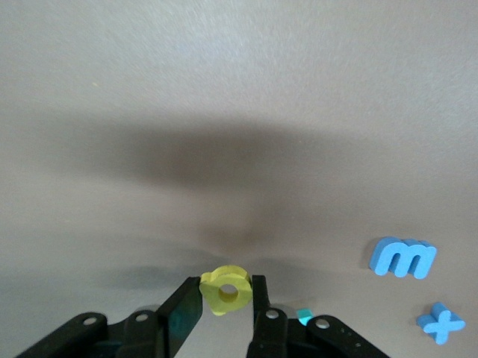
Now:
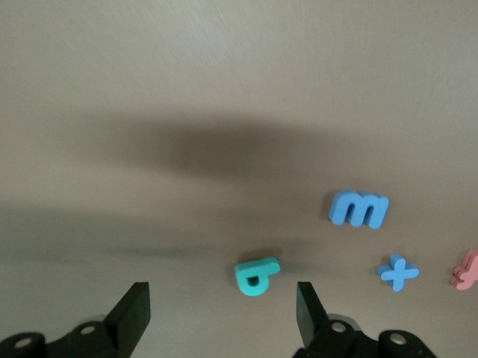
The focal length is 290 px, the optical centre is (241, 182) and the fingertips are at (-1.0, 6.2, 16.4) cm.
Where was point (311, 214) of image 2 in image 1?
[350, 262]
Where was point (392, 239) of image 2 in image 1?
[437, 289]
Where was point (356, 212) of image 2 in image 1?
[401, 261]
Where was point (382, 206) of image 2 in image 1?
[429, 256]
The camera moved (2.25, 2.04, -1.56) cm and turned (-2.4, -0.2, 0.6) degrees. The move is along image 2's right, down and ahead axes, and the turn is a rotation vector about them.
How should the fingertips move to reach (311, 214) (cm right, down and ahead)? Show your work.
Same point in image 1: (350, 262)
Lens distortion: small
Without the rotation = (350, 262) rotated by (2.4, 0.2, -0.6) degrees = (351, 248)
Disparity in x = 351 - 311 = 40 px
Pixels from centre = 351 - 241 = 110 px
Depth = (focal length * move right - pixels from centre * move ahead) / disparity = (290 * 2.25 - 110 * (-1.56)) / 40 = (652.5 - (-171.6)) / 40 = 824.1 / 40 = 20.6 cm
Right of the camera = (x - centre x) * depth / focal length = (311 - 241) * 20.6 / 290 = 5.0 cm
Down from the camera = (y - centre y) * depth / focal length = (214 - 182) * 20.6 / 290 = 2.3 cm
From the fingertips = (right, down, depth) - fingertips = (5.0, 2.3, 20.6) - (-1.0, 6.2, 16.4) = (6.0, -3.9, 4.2) cm
Between the fingers? no
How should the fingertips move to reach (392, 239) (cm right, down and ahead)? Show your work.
Same point in image 1: (437, 289)
Lens distortion: small
Without the rotation = (437, 289) rotated by (2.4, 0.2, -0.6) degrees = (437, 274)
Disparity in x = 437 - 392 = 45 px
Pixels from centre = 437 - 241 = 196 px
Depth = (focal length * move right - pixels from centre * move ahead) / disparity = (290 * 2.25 - 196 * (-1.56)) / 45 = (652.5 - (-305.76)) / 45 = 958.26 / 45 = 21.3 cm
Right of the camera = (x - centre x) * depth / focal length = (392 - 241) * 21.3 / 290 = 11.1 cm
Down from the camera = (y - centre y) * depth / focal length = (239 - 182) * 21.3 / 290 = 4.2 cm
From the fingertips = (right, down, depth) - fingertips = (11.1, 4.2, 21.3) - (-1.0, 6.2, 16.4) = (12.1, -2.0, 4.9) cm
Between the fingers? no
